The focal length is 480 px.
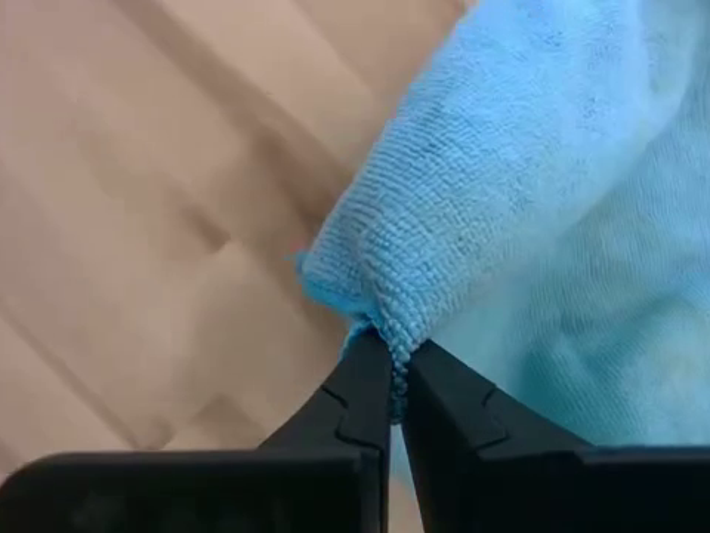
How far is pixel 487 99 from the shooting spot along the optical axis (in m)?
0.143

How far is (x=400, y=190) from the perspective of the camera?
124 millimetres

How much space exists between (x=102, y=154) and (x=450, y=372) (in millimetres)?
180

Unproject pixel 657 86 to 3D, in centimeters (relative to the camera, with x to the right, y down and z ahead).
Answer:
(13.0, -7.7, 20.3)

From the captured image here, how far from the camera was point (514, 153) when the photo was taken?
143mm

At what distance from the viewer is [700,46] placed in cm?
21.3

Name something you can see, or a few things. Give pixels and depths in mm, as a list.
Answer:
- light blue towel (364, 293): 112 mm

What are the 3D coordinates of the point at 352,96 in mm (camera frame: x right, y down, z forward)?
(-1, -74, 209)

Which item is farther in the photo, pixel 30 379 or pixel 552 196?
pixel 30 379

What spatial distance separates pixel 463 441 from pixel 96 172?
0.192 meters

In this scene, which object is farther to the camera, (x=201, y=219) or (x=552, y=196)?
(x=201, y=219)

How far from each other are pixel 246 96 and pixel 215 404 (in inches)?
5.13

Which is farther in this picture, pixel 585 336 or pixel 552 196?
pixel 585 336

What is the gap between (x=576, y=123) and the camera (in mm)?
165

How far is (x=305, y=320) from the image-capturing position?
204mm

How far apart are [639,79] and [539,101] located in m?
0.072

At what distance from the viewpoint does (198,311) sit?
200 millimetres

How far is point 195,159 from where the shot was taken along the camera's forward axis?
202 millimetres
